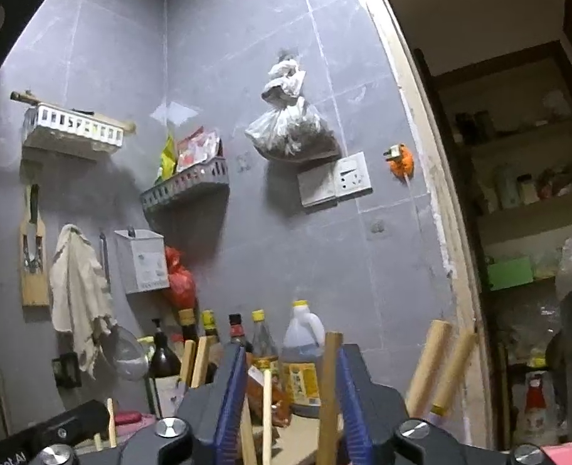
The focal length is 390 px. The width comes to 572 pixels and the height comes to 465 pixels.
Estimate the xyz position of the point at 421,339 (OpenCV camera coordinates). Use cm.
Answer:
(28.0, 21.7, 73.9)

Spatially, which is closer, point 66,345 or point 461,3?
point 66,345

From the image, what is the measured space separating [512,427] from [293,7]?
1903 millimetres

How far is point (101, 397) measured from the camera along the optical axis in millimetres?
790

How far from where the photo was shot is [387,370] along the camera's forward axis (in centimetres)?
76.8

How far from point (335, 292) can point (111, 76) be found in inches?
37.21

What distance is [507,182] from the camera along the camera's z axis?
1.79 meters

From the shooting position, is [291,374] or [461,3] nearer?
[291,374]

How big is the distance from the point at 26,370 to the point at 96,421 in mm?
688

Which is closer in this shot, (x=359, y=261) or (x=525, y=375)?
(x=359, y=261)

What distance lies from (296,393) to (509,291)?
1451 millimetres

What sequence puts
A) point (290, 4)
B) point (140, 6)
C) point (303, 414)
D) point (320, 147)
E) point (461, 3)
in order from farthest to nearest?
point (461, 3) > point (140, 6) > point (290, 4) > point (320, 147) > point (303, 414)

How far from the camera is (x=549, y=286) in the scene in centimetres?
157.8

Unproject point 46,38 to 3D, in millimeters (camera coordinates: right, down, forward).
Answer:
(-699, -581, 866)

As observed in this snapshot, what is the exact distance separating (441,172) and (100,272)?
82.6cm

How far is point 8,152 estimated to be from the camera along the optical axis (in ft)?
2.42

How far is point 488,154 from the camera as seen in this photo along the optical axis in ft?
6.13

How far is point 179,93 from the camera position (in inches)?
48.01

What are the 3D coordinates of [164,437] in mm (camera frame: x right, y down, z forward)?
(-29, 49, 80)

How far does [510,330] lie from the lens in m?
1.68

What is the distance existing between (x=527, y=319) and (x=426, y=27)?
5.131ft

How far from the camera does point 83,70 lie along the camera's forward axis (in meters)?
0.97

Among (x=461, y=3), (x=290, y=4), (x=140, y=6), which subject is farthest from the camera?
(x=461, y=3)
